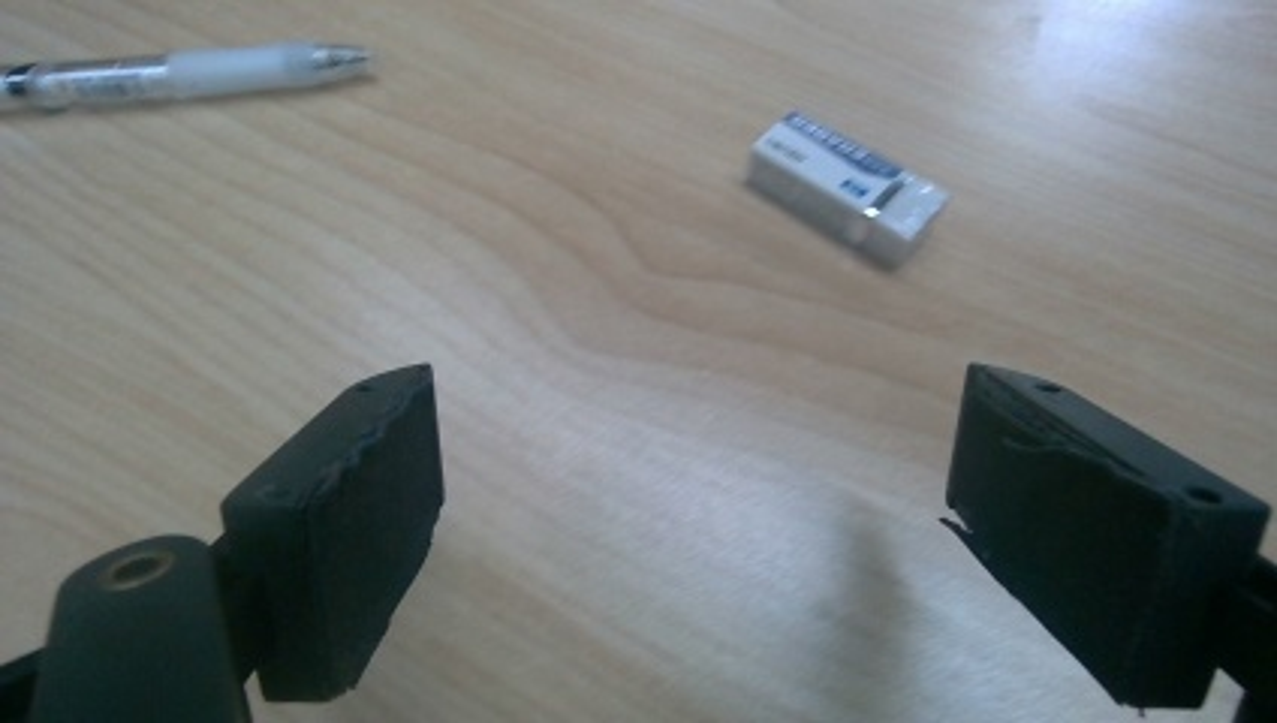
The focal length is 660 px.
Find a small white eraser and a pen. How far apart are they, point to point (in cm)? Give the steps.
Small white eraser: pixel (838, 188), depth ≈ 14.7 cm
Pen: pixel (218, 70), depth ≈ 17.8 cm
Difference across the image ≈ 16.5 cm
Depth difference = 17.8 − 14.7 = 3.1 cm
Distance = √(difference across the image² + depth difference²) = √(16.5² + 3.1²) = 16.8 cm
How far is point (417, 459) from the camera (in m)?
0.09
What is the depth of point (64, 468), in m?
0.13
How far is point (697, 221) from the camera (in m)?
0.16
